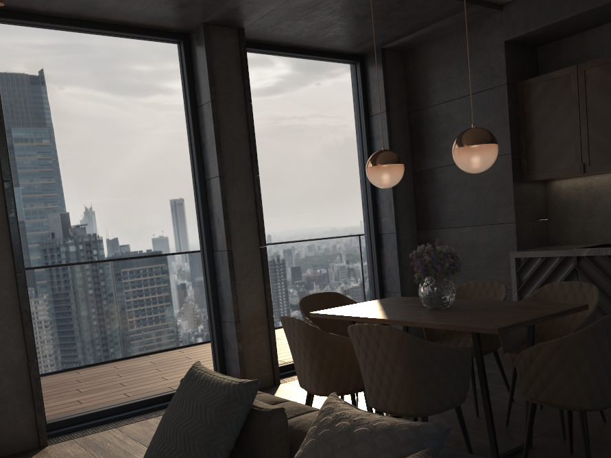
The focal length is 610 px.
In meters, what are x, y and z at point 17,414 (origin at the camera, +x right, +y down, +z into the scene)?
(-1.93, 1.24, 4.00)

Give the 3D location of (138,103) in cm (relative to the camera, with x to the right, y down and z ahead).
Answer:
(-132, -98, 494)

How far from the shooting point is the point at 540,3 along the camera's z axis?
5056 millimetres

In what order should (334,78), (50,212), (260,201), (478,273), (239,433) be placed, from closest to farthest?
(239,433)
(50,212)
(260,201)
(478,273)
(334,78)

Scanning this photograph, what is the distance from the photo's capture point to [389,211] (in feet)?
20.2

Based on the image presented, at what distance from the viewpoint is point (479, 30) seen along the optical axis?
5545 millimetres

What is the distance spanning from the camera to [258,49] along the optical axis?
559cm

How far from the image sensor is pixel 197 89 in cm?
514

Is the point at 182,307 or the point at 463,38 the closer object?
the point at 182,307

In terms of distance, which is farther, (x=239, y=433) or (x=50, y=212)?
(x=50, y=212)

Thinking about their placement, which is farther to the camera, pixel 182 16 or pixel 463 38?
pixel 463 38

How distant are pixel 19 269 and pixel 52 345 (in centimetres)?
68

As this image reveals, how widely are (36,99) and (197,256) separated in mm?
1660

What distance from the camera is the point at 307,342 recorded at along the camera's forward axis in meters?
3.20

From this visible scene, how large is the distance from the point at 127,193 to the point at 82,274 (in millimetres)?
724

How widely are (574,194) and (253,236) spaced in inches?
113

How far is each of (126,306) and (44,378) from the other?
0.79 m

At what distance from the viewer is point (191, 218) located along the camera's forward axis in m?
5.13

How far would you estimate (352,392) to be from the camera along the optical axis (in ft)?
10.6

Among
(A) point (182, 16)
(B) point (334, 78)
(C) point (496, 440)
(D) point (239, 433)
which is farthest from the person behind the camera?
(B) point (334, 78)

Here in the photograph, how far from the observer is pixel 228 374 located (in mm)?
5139

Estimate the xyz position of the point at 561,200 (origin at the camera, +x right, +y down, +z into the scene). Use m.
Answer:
(2.32, -0.26, 5.49)

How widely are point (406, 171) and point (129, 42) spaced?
287 cm
